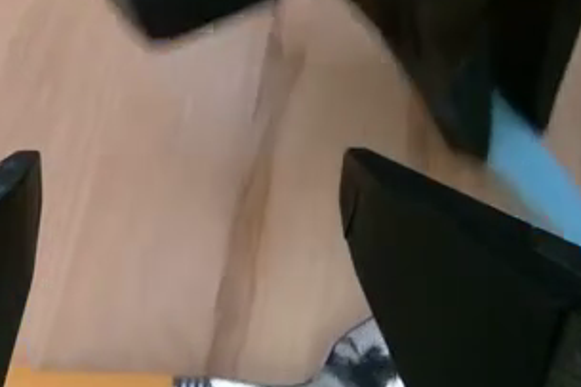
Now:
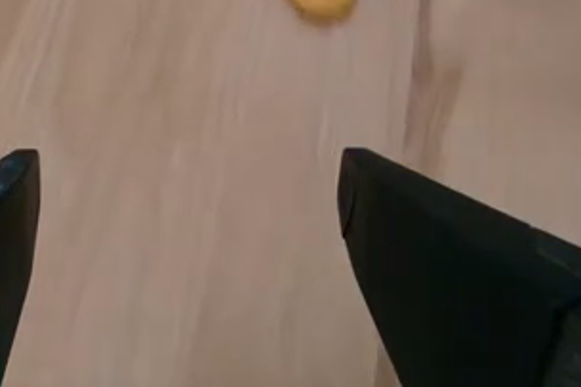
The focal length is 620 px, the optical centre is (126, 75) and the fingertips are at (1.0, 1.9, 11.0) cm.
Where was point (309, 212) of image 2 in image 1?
[168, 184]
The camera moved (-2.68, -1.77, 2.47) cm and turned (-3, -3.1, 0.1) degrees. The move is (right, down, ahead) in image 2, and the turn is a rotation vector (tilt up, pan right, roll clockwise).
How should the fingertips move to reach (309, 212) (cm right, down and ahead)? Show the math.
Same point in image 1: (168, 184)
Lens distortion: small
Without the rotation = (168, 184) rotated by (3, 3.1, -0.1) degrees = (202, 151)
Disparity in x = 202 - 309 = -107 px
Pixels from centre = 202 - 126 = 76 px
Depth = (focal length · move right - pixels from centre · move ahead) / disparity = (620 · (-2.68) - 76 · 2.47) / (-107) = (-1661.6 - 187.72) / (-107) = -1849.32 / (-107) = 17.3 cm
Right of the camera = (x - centre x) · depth / focal length = (309 - 126) · 17.3 / 620 = 5.1 cm
Down from the camera = (y - centre y) · depth / focal length = (212 - 75) · 17.3 / 620 = 3.8 cm
From the fingertips = (right, down, depth) - fingertips = (5.1, 3.8, 17.3) - (1.0, 1.9, 11.0) = (4.1, 1.9, 6.3) cm
Between the fingers? no
